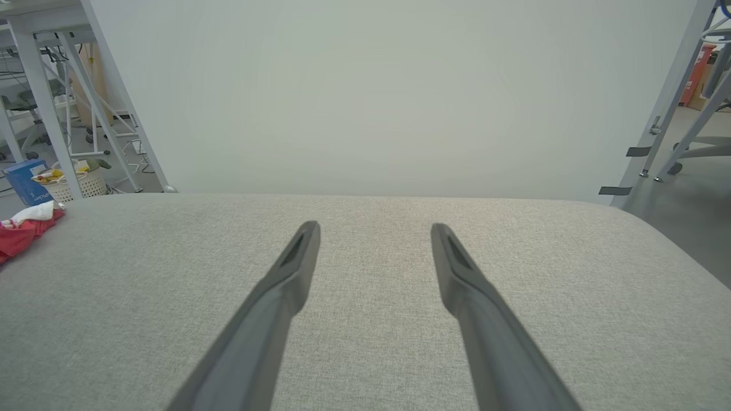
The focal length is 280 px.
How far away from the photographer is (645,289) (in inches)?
11.06

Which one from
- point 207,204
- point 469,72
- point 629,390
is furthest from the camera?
point 469,72

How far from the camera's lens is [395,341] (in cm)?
24.1

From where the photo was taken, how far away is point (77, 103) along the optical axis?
2043 mm

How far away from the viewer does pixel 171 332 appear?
257 mm

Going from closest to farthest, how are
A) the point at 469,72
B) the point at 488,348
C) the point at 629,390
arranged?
the point at 488,348, the point at 629,390, the point at 469,72

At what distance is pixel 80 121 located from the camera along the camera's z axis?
2.156 meters

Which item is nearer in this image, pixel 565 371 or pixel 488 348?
pixel 488 348

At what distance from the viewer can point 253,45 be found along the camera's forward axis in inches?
22.73

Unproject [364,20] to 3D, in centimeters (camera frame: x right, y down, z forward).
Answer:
(0.0, -34.8, 52.1)

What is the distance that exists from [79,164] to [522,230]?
1.782 m

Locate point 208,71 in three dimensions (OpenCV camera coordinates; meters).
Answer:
(-0.354, -0.305, 0.623)

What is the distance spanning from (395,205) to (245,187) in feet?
1.654

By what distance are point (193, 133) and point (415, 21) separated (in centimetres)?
59.7

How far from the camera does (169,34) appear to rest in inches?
23.35

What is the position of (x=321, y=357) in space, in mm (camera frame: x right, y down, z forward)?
(-36, 127, 232)

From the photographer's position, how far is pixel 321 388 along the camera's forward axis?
0.213m

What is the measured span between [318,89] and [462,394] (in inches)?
23.03

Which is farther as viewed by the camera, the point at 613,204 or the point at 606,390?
the point at 613,204

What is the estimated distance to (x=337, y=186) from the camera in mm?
725

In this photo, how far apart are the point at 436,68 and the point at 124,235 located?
23.54 inches

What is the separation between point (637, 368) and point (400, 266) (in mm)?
216
